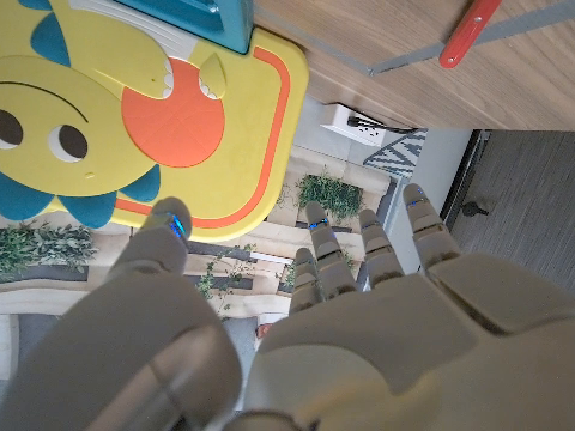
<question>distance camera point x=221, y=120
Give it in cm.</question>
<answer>36.8 centimeters</answer>
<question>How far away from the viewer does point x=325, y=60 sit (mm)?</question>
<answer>383 millimeters</answer>
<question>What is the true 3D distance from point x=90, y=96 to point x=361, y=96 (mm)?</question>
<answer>403 millimeters</answer>
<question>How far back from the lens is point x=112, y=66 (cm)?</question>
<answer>33.7 centimeters</answer>
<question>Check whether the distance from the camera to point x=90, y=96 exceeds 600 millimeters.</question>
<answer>Nope</answer>
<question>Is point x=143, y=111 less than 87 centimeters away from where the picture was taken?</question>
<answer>Yep</answer>
